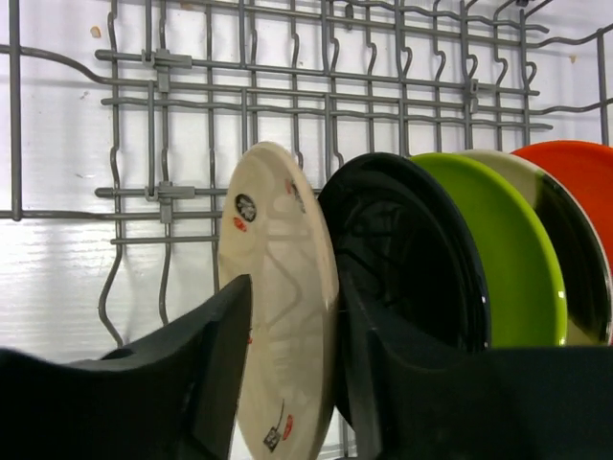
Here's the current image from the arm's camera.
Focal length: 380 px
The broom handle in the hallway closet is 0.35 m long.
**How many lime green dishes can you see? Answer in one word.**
One

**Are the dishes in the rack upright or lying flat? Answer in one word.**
Upright

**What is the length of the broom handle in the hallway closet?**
The broom handle is 0.35 m long.

**So is the surface at (437, 82) further from the camera than 140 millimetres, would you say? Return a boolean.**
True

**Find out if the surface at (326, 166) is farther than 100 millimetres from the camera
Return a boolean.**
True

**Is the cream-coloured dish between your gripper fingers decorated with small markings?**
Yes, it is.

**What's the depth of the surface at (179, 253) in this frame (mm)? Number only.**
241

**Between the black plate seen at (412, 278) and the orange plate seen at (575, 172), what's closest to the camera?**
black plate

